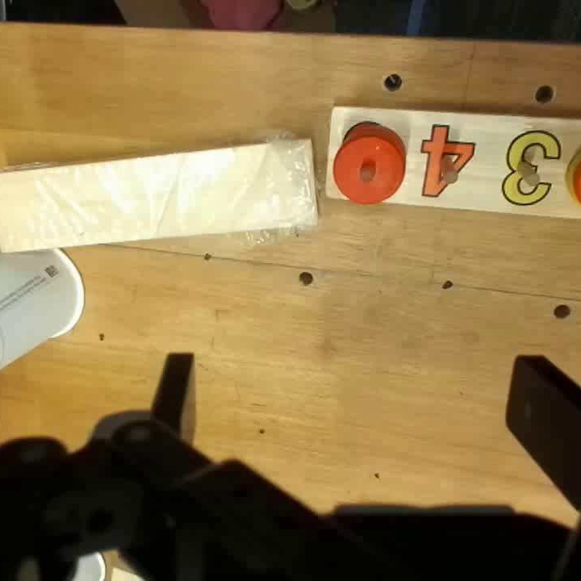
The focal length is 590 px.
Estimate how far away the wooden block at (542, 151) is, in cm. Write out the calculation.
Real span ~ 5.2 cm
Edges: (539, 214), (544, 117)
Span in the image = sqrt((544 - 539)**2 + (214 - 117)**2) = 97 px
Distance from the camera = focal length * real span / span in the image = 590 * 5.2 / 97 = 31.6 cm
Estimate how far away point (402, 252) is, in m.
0.375
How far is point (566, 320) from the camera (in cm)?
36.8
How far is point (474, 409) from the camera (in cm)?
40.7
